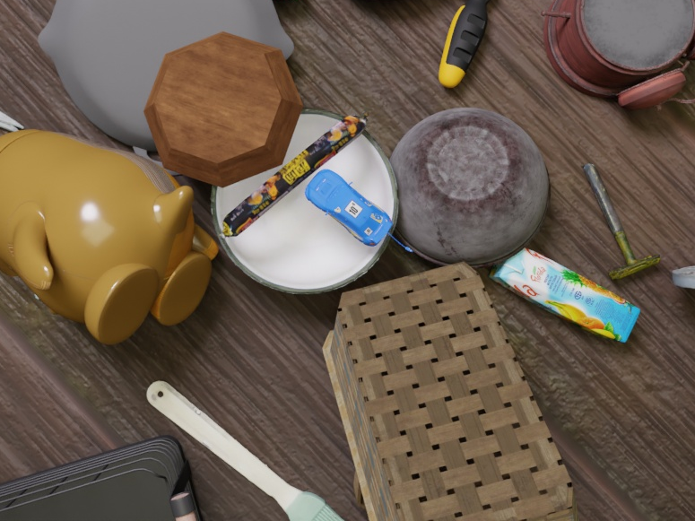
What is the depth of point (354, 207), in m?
0.621
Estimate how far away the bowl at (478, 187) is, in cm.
69.2
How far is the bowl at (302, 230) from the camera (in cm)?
70.4
